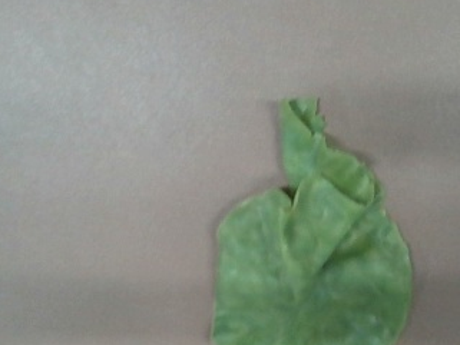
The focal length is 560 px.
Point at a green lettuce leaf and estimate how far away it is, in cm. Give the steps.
Location: (314, 265)
Endpoints: (234, 209), (410, 299)
Apparent size = √((410 - 234)² + (299 - 209)²) = 198 px
True size ≈ 9.9 cm
Depth = focal length · true size / apparent size = 560 · 9.9 / 198 = 28.0 cm
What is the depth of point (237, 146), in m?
0.27
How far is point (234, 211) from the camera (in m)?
0.27
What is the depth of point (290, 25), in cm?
25.0
